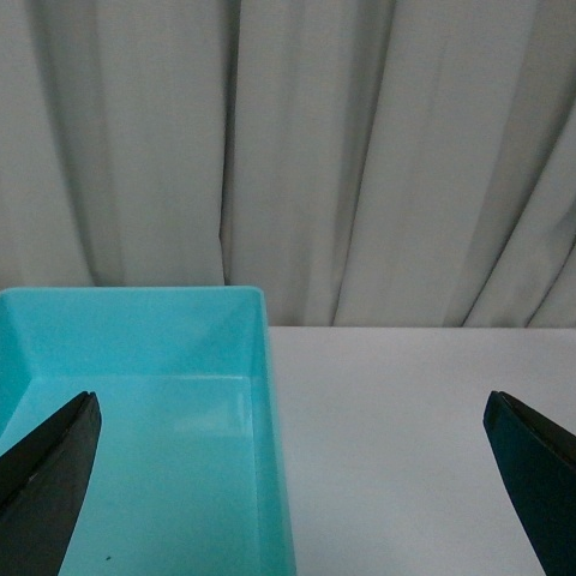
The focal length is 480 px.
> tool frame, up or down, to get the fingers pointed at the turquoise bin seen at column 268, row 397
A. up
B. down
B
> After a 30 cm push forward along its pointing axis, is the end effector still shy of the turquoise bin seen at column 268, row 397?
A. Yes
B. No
B
